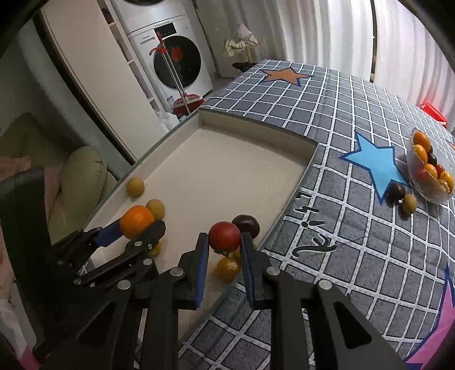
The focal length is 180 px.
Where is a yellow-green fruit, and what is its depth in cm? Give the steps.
Position in the image: (155, 206)
Opposite edges: (150, 199), (163, 217)
Size in the image = √((163 - 150)² + (217 - 199)²) = 22 px
Actual size ≈ 2.6 cm
Distance from the camera = focal length · actual size / size in the image = 180 · 2.6 / 22 = 21.3 cm
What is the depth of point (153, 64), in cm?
93.4
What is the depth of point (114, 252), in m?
0.200
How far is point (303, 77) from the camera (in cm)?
34.8
